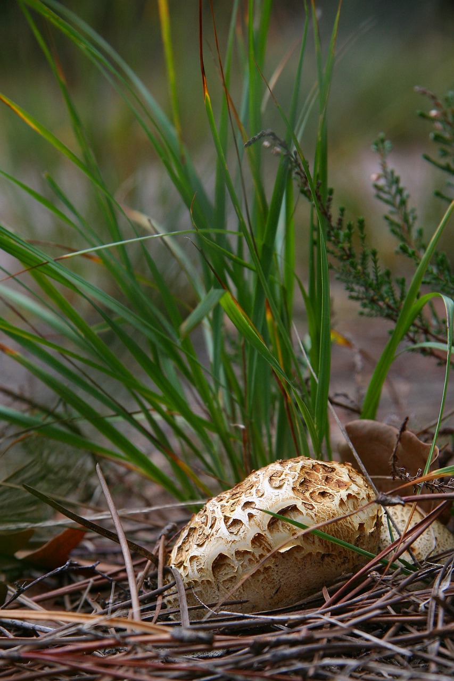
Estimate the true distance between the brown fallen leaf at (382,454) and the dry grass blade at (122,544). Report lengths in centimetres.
11.1
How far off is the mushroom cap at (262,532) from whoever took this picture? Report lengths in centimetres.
21.3
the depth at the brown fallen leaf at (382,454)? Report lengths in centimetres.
26.6
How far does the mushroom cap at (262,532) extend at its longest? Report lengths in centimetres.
7.7
